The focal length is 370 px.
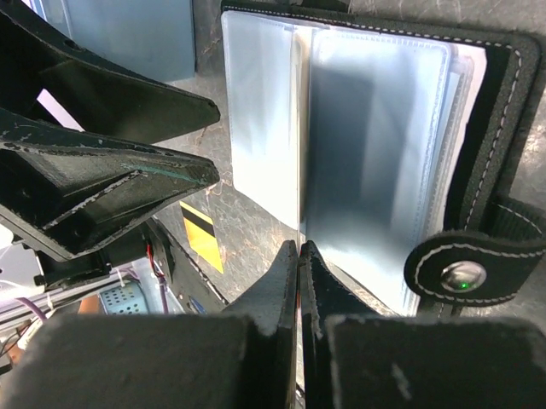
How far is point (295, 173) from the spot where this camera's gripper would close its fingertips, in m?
0.04

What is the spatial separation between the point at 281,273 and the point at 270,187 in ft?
0.30

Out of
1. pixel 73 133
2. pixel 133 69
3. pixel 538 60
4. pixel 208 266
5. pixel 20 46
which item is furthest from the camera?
pixel 208 266

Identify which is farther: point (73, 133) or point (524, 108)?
point (73, 133)

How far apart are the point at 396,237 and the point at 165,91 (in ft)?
0.49

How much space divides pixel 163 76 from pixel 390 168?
0.19 metres

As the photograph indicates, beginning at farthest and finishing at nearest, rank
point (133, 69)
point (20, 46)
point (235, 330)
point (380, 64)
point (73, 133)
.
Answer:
point (133, 69) → point (20, 46) → point (73, 133) → point (380, 64) → point (235, 330)

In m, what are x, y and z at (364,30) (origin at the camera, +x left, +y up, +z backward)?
(-0.030, 0.057, -0.118)

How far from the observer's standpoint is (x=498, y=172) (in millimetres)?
94

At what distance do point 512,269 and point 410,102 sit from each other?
0.05 metres

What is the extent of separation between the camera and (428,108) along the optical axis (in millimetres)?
101

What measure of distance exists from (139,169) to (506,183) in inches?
5.71

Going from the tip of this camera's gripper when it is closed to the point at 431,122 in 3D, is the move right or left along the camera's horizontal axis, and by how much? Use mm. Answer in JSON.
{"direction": "right", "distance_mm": 34}

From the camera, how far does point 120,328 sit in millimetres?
34

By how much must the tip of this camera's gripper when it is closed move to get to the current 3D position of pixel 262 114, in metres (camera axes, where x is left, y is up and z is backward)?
(0.016, 0.060, -0.028)

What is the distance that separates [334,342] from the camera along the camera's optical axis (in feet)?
0.10

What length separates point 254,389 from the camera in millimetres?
41

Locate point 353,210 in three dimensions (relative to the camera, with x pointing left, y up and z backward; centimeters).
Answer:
(-3.2, -0.3, -14.3)

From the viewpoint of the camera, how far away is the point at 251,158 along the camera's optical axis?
200 millimetres

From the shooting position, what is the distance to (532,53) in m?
0.08

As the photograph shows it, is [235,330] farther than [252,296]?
No

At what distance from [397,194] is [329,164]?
0.117ft

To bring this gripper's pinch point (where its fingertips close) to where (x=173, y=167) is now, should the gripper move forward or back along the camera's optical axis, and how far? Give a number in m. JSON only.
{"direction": "forward", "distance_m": 0.024}

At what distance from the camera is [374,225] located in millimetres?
135

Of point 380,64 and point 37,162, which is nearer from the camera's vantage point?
point 380,64

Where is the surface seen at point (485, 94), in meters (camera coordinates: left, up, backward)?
(-0.054, 0.028, -0.088)

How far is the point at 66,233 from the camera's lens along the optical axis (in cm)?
18.0
